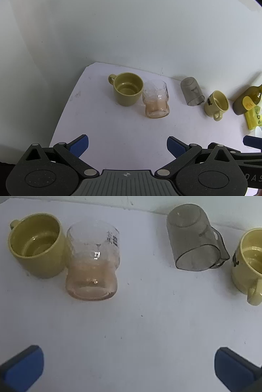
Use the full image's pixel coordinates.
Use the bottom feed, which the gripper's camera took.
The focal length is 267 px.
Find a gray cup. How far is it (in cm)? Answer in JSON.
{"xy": [195, 244], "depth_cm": 37.5}
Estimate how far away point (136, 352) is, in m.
0.365
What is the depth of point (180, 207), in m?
0.403
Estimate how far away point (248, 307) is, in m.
0.385
